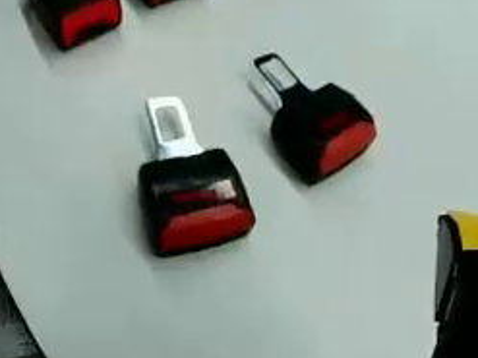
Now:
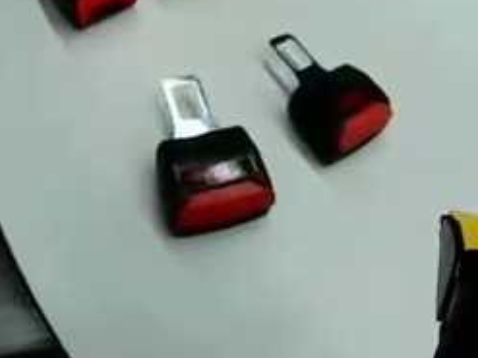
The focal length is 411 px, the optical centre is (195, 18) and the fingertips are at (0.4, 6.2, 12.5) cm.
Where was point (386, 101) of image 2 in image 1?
[370, 121]
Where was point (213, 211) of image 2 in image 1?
[195, 233]
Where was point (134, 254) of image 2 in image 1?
[119, 274]
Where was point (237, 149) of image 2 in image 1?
[217, 172]
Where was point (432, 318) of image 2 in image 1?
[430, 318]
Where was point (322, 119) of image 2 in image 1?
[304, 140]
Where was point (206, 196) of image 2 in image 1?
[186, 218]
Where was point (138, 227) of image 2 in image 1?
[122, 248]
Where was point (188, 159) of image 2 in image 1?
[170, 181]
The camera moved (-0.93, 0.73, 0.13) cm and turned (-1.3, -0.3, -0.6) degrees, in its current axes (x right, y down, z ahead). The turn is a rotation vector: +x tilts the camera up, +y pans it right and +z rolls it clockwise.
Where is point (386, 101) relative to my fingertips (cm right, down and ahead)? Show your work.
In image 1: (370, 121)
Lens distortion: too large to triangulate
Depth ≈ 22.8 cm
Right of the camera ≈ 11.6 cm
Down from the camera ≈ 5.0 cm
Offset = (right, down, depth) - fingertips = (11.6, 5.0, 22.8) - (0.4, 6.2, 12.5) = (11.2, -1.2, 10.3) cm
Between the fingers? no
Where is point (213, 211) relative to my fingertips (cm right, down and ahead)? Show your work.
In image 1: (195, 233)
Lens distortion: too large to triangulate
Depth ≈ 18.1 cm
Right of the camera ≈ 0.9 cm
Down from the camera ≈ 9.2 cm
Offset = (right, down, depth) - fingertips = (0.9, 9.2, 18.1) - (0.4, 6.2, 12.5) = (0.5, 3.0, 5.6) cm
Between the fingers? no
